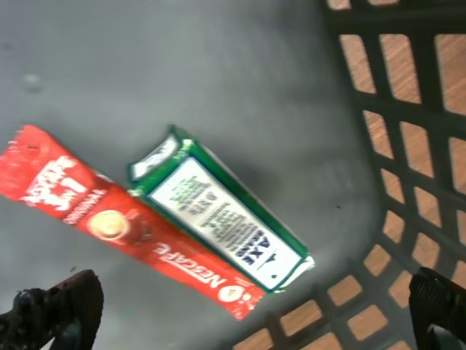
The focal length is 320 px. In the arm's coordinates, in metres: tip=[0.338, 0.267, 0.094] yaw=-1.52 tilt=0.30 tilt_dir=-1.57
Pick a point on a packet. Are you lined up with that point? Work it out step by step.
Packet: at (37, 175)
Spot straight below the gripper: (211, 176)
Gap right in the picture ≈ -0.076 m
Gap up in the picture ≈ 0.011 m
Picture right, in the arm's axes = (cos(yaw), sin(yaw)) = (cos(-1.52), sin(-1.52)) = (0.051, -0.999)
Picture up, in the arm's axes = (-sin(yaw), cos(yaw)) = (0.999, 0.051)
Move = gap right × picture right + gap up × picture up = -0.076 × (0.051, -0.999) + 0.011 × (0.999, 0.051) = (0.007, 0.076) m
Goal = tip + move = (0.338, 0.267) + (0.007, 0.076) = (0.345, 0.343) m
Distance to move = √(0.007² + 0.076²) = 0.076 m
Lined up (within 0.02 m)? 0.076 ≥ 0.02, so no
